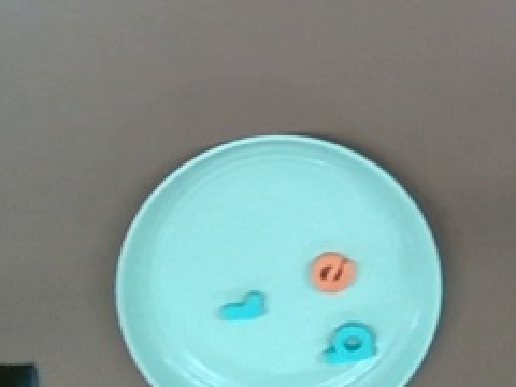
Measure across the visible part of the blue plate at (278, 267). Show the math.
True span ≈ 19.7 cm
Edges: (117, 289), (439, 289)
Span in the image = 439 - 117 = 322 px
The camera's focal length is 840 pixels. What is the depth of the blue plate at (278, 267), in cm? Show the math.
Depth = focal length × true span / span in the image = 840 × 19.7 / 322 = 51.4 cm
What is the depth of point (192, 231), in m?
0.516
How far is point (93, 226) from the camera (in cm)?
52.2
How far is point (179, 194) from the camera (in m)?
0.506
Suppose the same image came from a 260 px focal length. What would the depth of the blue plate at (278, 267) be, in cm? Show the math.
Depth = focal length × true span / span in the image = 260 × 19.7 / 322 = 15.9 cm
